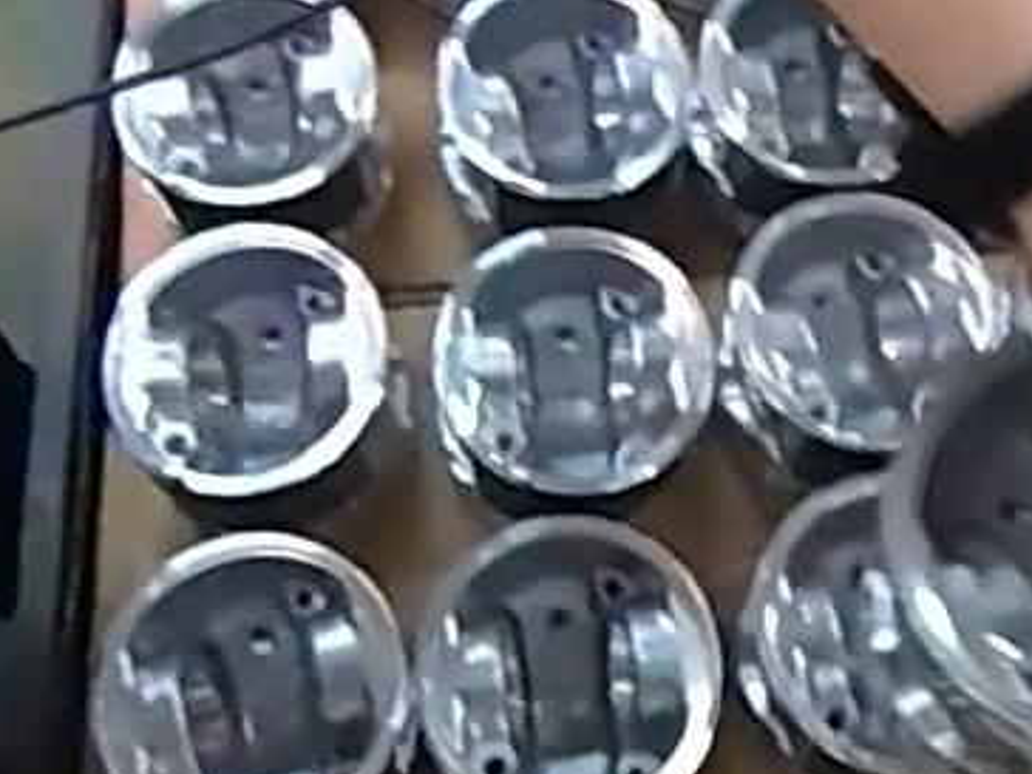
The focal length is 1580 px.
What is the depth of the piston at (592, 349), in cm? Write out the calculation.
Edge pixels: (430, 366), (717, 366)
Real size ≈ 12.2 cm
Apparent size = 717 - 430 = 287 px
Distance = focal length × real size / apparent size = 1580 × 12.2 / 287 = 67.2 cm
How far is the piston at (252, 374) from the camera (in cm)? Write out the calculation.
Edge pixels: (252, 222), (252, 525)
Real size ≈ 12.5 cm
Apparent size = 525 - 222 = 303 px
Distance = focal length × real size / apparent size = 1580 × 12.5 / 303 = 65.2 cm
